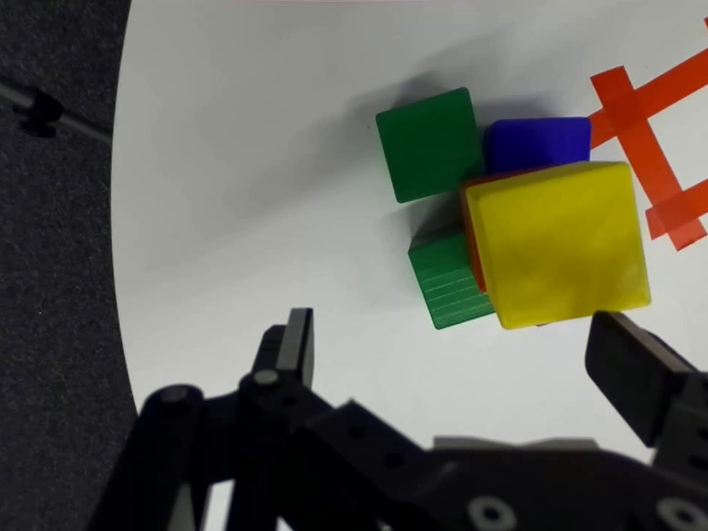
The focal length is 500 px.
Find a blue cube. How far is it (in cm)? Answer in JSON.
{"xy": [532, 142], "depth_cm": 25.8}
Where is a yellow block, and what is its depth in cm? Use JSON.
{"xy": [555, 222], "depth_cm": 16.9}
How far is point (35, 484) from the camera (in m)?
1.364
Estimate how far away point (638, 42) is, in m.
0.285
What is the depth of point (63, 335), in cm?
125.2
